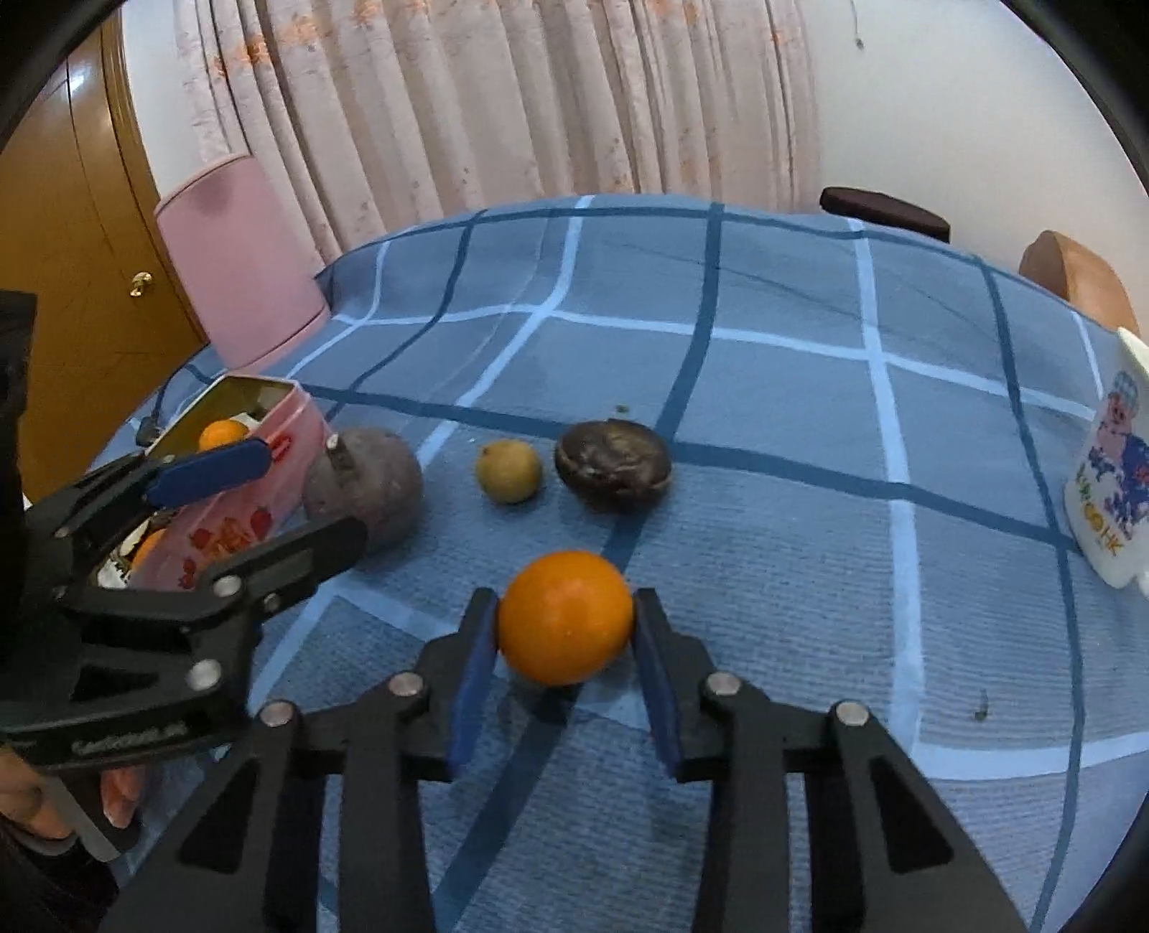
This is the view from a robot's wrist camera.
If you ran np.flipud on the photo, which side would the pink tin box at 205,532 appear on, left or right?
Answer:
left
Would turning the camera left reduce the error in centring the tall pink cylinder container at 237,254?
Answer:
yes
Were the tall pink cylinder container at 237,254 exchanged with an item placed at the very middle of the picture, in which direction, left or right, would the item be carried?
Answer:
left
